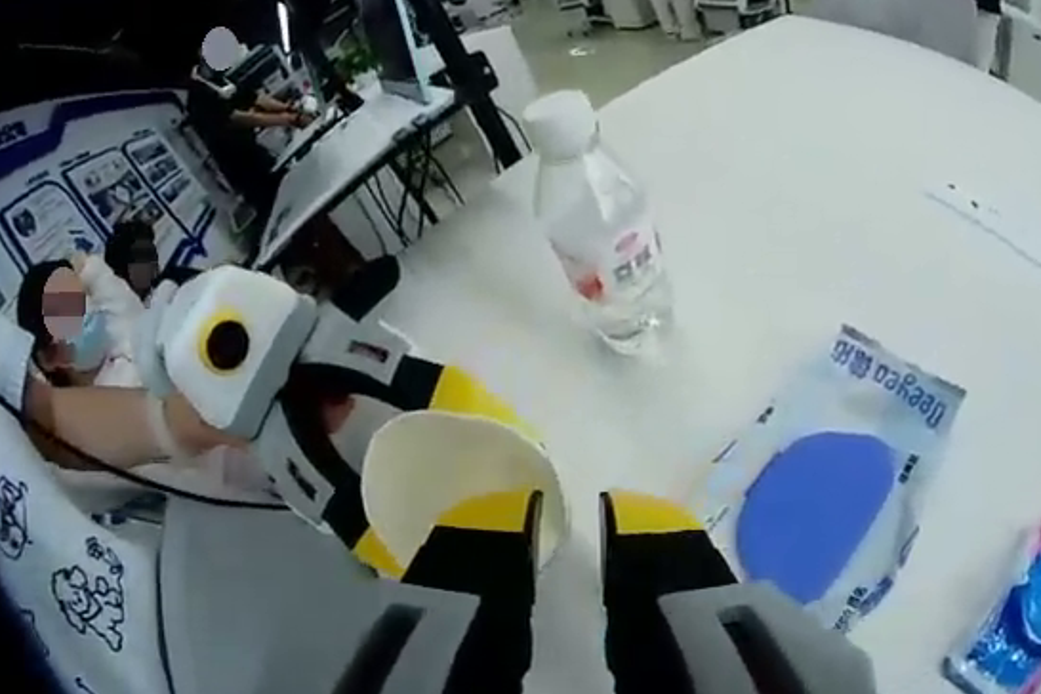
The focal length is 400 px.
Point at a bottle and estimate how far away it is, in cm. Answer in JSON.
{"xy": [591, 208], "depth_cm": 18.2}
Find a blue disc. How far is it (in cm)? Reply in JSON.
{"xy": [811, 508], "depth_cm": 16.5}
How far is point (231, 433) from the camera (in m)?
0.133
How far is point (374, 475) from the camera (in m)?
0.125
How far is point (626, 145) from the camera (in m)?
0.446
